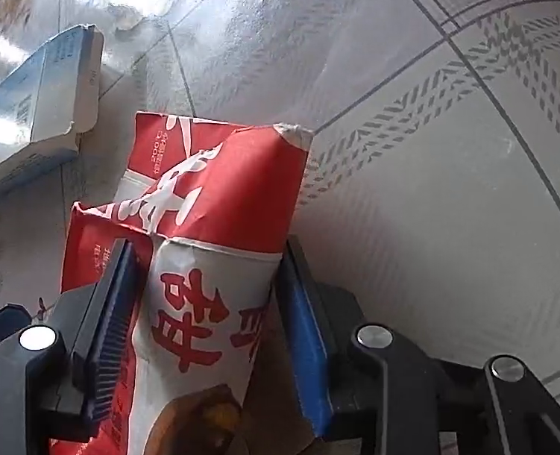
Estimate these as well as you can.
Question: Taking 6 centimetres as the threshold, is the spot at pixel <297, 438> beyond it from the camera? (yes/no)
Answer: yes

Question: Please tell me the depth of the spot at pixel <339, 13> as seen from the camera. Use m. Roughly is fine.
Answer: 0.15 metres or so.

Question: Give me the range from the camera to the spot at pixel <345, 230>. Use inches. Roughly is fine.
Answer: Maybe 5 inches.

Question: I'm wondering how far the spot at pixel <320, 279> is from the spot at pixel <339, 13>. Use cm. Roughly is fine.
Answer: About 9 centimetres.

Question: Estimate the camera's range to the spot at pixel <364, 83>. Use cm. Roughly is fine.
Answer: It's 14 centimetres away.

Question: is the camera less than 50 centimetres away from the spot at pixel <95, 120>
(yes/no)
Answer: yes

